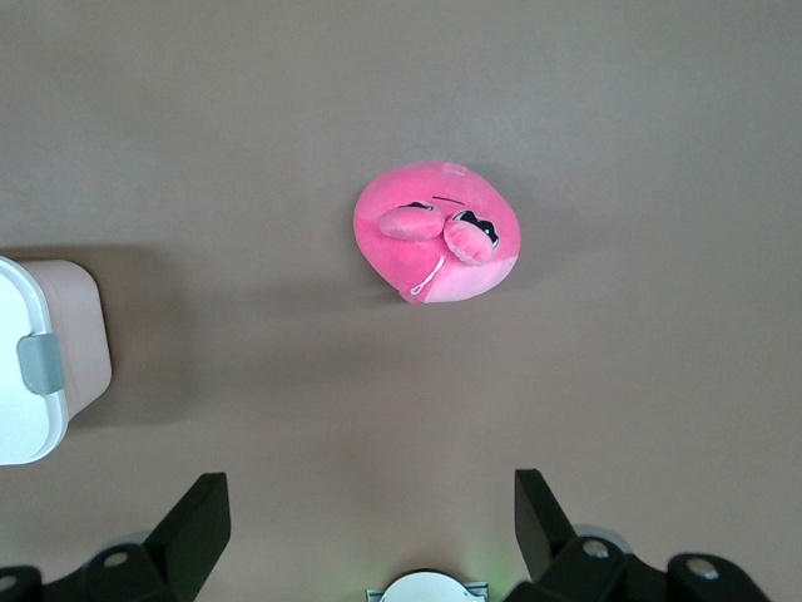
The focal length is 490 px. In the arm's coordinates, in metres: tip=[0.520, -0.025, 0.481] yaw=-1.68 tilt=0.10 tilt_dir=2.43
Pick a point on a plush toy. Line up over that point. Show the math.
Plush toy: pixel (435, 231)
Spot straight below the gripper: (408, 292)
Error right in the picture ≈ 0.028 m
Error up in the picture ≈ 0.067 m
Picture right, in the arm's axes = (cos(yaw), sin(yaw)) = (cos(-1.68), sin(-1.68)) = (-0.109, -0.994)
Picture up, in the arm's axes = (-sin(yaw), cos(yaw)) = (0.994, -0.109)
Move = error right × picture right + error up × picture up = 0.028 × (-0.109, -0.994) + 0.067 × (0.994, -0.109) = (0.064, -0.035) m
New position = tip + move = (0.520, -0.025) + (0.064, -0.035) = (0.584, -0.060) m
Length of the move = √(0.064² + (-0.035)²) = 0.073 m
Lined up already (within 0.02 m)? 0.073 ≥ 0.02, so no
